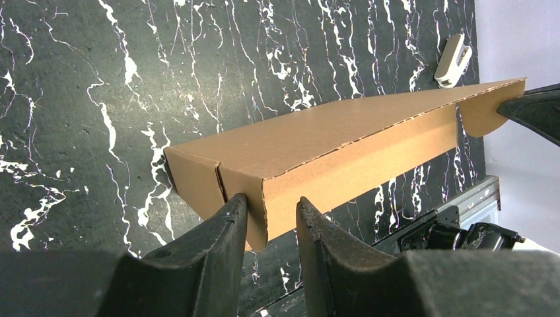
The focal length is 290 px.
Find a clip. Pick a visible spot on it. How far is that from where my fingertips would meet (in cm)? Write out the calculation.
Where the fingertips would meet: pixel (270, 195), depth ≈ 14.9 cm
Clip: pixel (455, 56), depth ≈ 55.2 cm
Forward = object depth - fingertip depth = 55.2 - 14.9 = 40.3 cm
Right of the fingertips ≈ 35.7 cm
Down from the fingertips ≈ -22.2 cm
Distance = sqrt(forward^2 + right^2 + down^2) = sqrt(40.3^2 + 35.7^2 + (-22.2)^2) = 58.2 cm
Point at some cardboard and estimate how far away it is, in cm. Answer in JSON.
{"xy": [331, 144], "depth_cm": 18.7}
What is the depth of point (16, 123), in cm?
26.1
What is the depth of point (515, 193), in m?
0.696
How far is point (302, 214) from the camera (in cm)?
11.2
